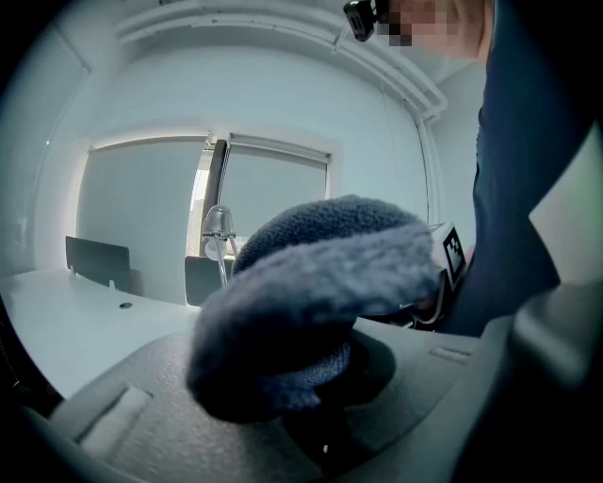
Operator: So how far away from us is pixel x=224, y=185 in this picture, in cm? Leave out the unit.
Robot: 80.3
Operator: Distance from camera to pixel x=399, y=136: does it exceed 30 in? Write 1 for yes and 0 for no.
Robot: 1
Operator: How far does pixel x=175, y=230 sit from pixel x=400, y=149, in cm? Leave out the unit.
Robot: 191.7
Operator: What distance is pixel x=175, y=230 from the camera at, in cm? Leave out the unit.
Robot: 65.7
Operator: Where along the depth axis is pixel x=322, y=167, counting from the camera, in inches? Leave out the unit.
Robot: 39.0
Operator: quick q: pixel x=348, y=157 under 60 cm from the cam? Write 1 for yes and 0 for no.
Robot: 0
